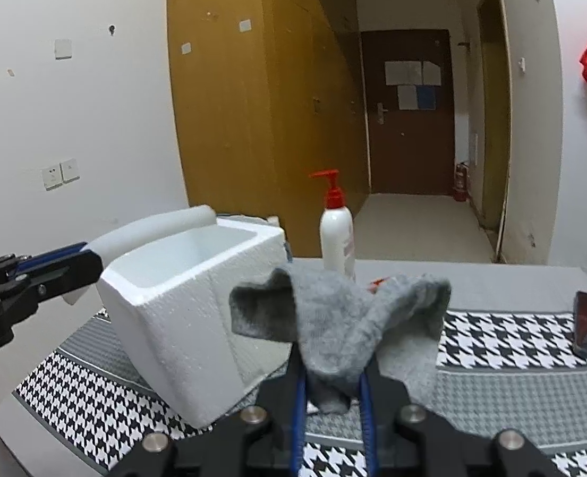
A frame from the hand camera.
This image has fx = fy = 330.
i need the depth for the point at 196,191
[A] 175 centimeters [B] 249 centimeters [C] 507 centimeters [D] 356 centimeters
[A] 175 centimeters
Tell me the distance between the point at 196,191 and the point at 379,8.
[A] 161 centimeters [B] 312 centimeters [C] 83 centimeters
[B] 312 centimeters
How far do you reckon the point at 290,94 is from the point at 350,181?
[A] 33 centimeters [B] 144 centimeters [C] 68 centimeters
[B] 144 centimeters
Calculate the distance from the point at 130,304 to the point at 540,102.
[A] 165 centimeters [B] 597 centimeters [C] 253 centimeters [D] 389 centimeters
[A] 165 centimeters
If you measured from the camera, would the point at 130,304 or the point at 540,102 be closer?
[A] the point at 540,102 [B] the point at 130,304
[B] the point at 130,304
